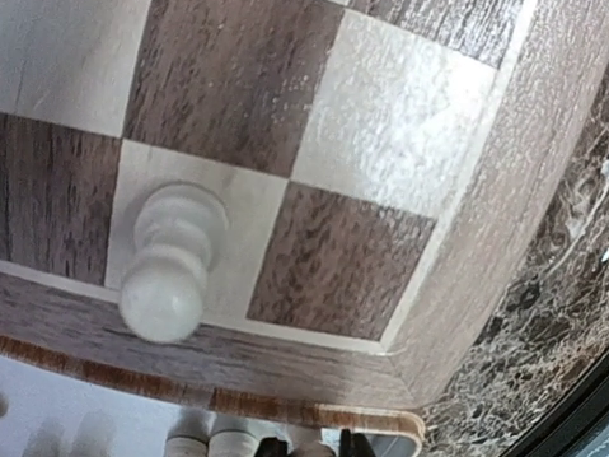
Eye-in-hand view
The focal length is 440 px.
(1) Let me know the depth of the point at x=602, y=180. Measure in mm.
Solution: 110 millimeters
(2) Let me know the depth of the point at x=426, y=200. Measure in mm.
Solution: 79 millimeters
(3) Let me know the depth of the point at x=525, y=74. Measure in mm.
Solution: 70 millimeters
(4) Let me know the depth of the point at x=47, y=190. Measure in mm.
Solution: 70 millimeters
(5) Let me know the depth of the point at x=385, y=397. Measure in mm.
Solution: 102 millimeters
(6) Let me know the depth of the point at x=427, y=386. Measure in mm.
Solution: 102 millimeters
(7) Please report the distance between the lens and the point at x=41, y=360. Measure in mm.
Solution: 87 millimeters
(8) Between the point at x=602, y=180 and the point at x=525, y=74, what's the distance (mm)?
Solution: 64 millimeters
